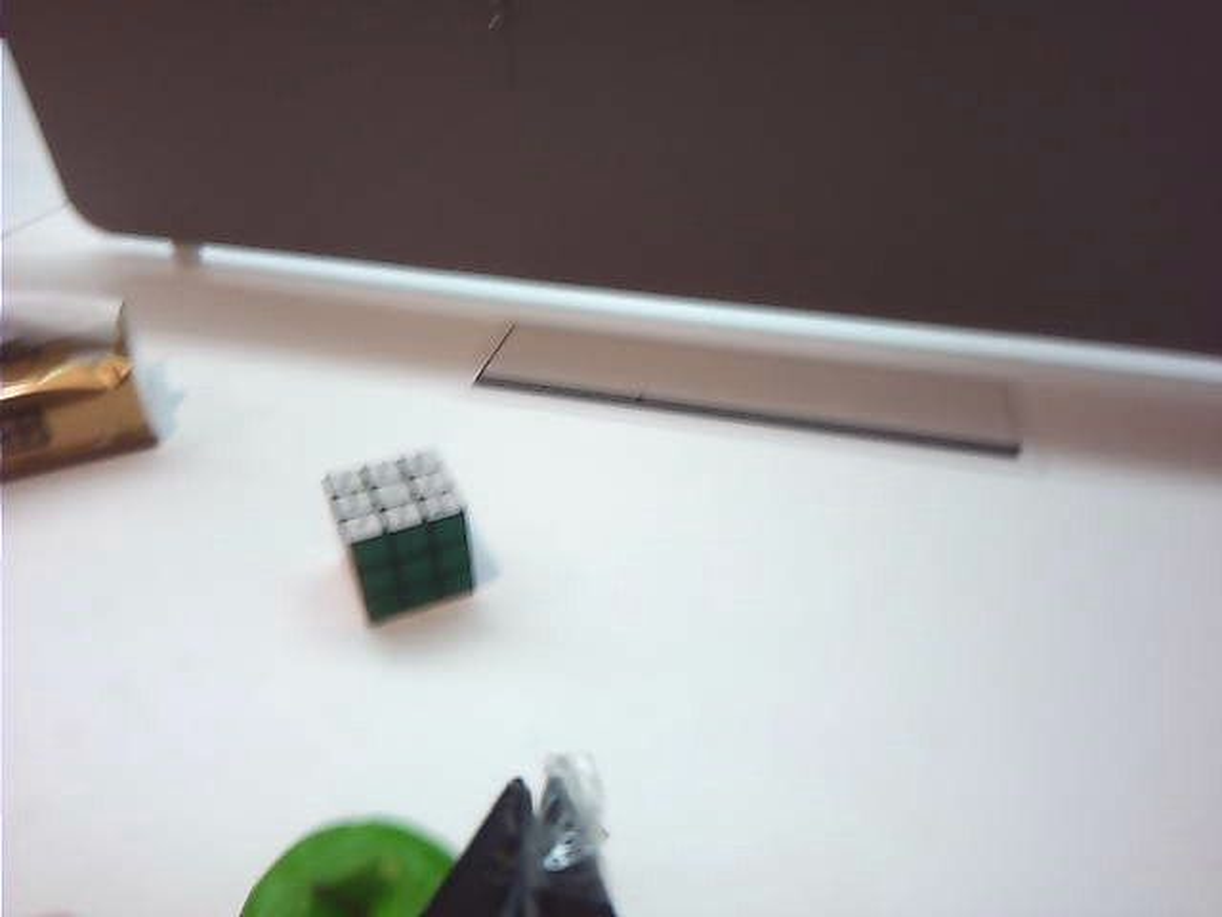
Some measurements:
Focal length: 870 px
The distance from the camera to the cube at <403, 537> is 415 millimeters.
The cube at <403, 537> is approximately 58 millimeters in width.
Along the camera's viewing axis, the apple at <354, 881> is 263 millimeters out.
